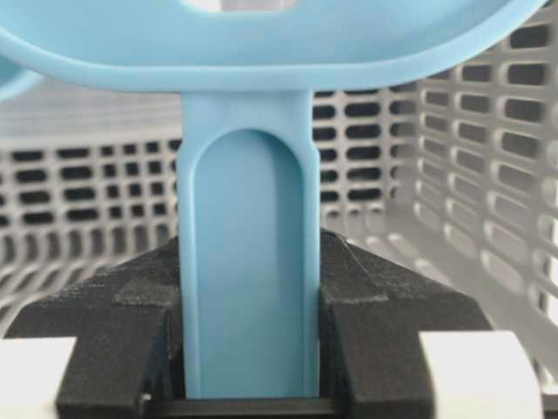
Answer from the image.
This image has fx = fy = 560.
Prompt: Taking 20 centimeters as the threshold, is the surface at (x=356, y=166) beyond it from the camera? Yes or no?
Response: yes

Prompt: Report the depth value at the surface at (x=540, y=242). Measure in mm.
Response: 245 millimeters

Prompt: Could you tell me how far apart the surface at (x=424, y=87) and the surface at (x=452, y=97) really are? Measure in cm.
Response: 3.1 centimeters

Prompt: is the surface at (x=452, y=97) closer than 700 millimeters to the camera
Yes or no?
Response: yes

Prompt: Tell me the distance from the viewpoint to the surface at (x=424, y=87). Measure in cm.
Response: 34.7 centimeters

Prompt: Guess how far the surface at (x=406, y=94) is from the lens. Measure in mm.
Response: 367 millimeters

